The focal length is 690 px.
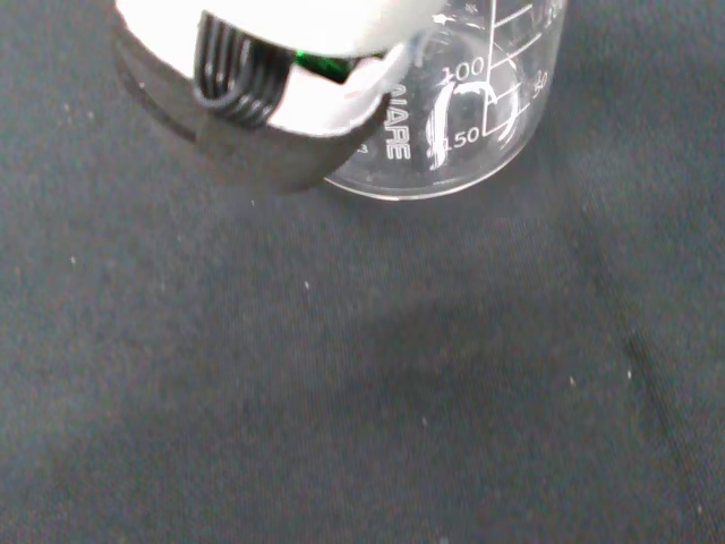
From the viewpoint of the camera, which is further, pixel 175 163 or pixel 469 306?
pixel 175 163

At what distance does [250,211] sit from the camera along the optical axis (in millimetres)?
157

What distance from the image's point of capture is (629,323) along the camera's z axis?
13.7 cm

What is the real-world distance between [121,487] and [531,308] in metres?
0.085

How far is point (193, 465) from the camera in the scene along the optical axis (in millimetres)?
129

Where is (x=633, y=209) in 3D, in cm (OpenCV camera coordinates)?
(5.8, -1.4, 15.0)

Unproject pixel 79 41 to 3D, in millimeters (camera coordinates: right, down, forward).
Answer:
(-77, -63, 189)

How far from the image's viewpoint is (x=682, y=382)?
130 mm

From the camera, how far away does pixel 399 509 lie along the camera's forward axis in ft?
0.401

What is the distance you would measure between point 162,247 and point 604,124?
0.105m

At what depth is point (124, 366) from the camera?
0.459ft

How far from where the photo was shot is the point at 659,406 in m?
0.128

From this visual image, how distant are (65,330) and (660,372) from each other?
0.390ft

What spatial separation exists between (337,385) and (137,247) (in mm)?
56

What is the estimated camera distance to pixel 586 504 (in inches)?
4.75

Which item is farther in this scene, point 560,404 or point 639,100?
point 639,100

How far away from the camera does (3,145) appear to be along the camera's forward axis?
172mm

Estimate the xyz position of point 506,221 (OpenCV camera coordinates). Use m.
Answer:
(0.031, -0.011, 0.150)

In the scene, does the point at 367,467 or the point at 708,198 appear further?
the point at 708,198

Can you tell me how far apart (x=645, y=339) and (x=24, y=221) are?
137 mm
